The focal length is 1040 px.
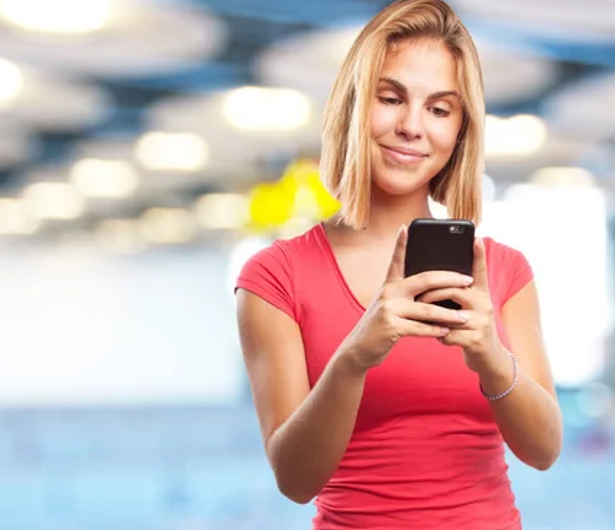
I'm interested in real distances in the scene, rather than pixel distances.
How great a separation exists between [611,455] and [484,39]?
3.58 meters

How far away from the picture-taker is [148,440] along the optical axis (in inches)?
387

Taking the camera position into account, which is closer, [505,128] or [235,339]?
[505,128]

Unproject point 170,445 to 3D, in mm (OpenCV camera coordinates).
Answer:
(-1244, 1630, 9415)

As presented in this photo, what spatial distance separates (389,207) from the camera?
1.32m

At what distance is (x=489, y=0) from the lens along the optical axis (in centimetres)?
681

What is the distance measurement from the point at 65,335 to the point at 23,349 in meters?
1.20

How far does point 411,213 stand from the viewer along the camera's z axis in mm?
1328

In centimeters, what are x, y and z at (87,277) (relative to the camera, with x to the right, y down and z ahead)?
(-612, 35, 2918)

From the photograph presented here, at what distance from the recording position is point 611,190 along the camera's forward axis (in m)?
19.1

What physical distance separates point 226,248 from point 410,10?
94.1ft

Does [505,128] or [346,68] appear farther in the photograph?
[505,128]

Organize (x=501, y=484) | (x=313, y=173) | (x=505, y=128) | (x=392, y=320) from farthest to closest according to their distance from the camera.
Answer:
(x=505, y=128) → (x=313, y=173) → (x=501, y=484) → (x=392, y=320)

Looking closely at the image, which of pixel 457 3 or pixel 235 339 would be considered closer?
pixel 457 3

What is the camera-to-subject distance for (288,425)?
3.79 feet

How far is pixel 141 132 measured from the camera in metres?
13.9

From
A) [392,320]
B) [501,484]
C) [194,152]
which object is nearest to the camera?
[392,320]

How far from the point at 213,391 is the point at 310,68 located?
22367 millimetres

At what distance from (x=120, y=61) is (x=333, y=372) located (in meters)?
8.48

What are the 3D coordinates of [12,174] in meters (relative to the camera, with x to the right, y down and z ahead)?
(-5.02, -1.53, 17.93)

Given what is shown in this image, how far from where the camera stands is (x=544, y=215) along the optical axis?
20.9m

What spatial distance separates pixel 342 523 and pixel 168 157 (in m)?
14.4

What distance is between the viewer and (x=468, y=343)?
3.52ft
